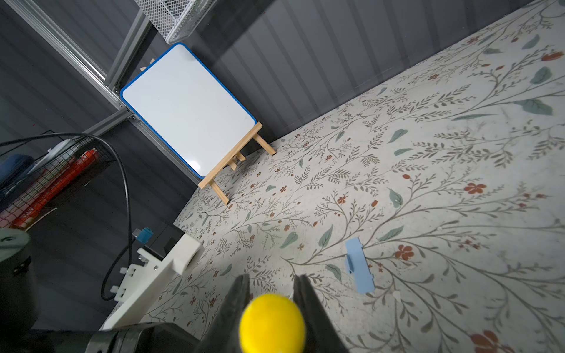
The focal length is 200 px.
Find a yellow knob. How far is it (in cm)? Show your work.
Pixel: (271, 324)
Endpoints: (239, 323), (304, 323)
Size in the image = 304 - 239 = 65 px
Physical size: about 1.9 cm
Depth = focal length * physical size / size in the image = 200 * 1.9 / 65 = 5.8 cm
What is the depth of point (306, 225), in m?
0.32
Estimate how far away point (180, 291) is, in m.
0.41
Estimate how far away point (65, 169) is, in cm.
47.3
